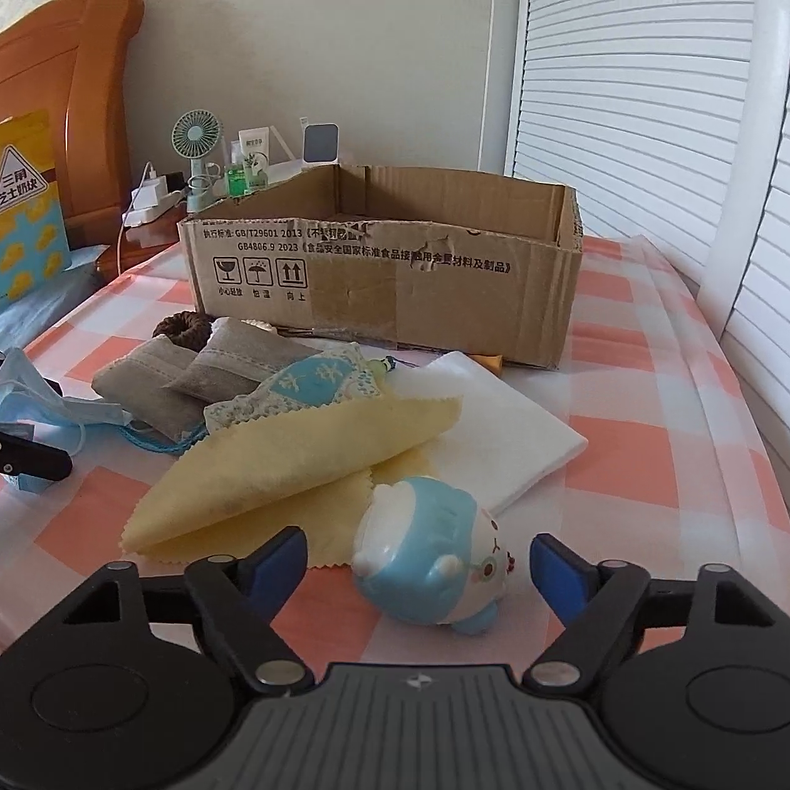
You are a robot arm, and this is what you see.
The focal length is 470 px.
Looking through the camera, the blue-and-white plush toy near (429, 563) is about 12.6 centimetres away.
The blue-and-white plush toy near (429, 563) measures 5.0 centimetres across.
